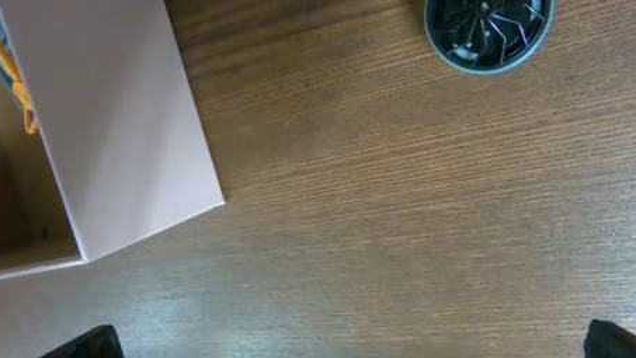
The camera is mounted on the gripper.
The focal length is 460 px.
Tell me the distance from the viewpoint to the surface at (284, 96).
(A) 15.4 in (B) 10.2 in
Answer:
B
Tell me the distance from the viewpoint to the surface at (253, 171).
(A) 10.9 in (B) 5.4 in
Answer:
A
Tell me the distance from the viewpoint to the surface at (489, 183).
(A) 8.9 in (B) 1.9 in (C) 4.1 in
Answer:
A
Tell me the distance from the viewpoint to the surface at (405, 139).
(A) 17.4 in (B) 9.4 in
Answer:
B
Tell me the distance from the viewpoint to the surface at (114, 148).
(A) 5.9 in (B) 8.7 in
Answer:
B
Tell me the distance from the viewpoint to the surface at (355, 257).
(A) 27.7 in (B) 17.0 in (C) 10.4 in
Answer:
C
